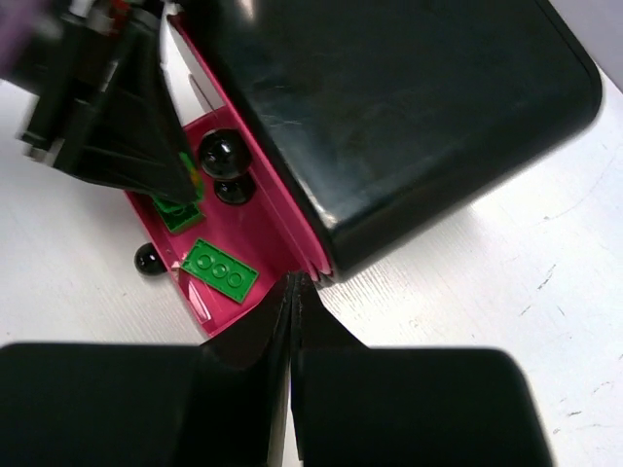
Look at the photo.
Query: Pulled directly away from the camera, would the round black knob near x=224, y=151 lead the way ahead of the small green studded plastic brick near x=210, y=265?
Result: no
Query: To bring the camera into contact with one of the small green studded plastic brick near x=210, y=265 or the round black knob, which needs less travel?
Result: the round black knob
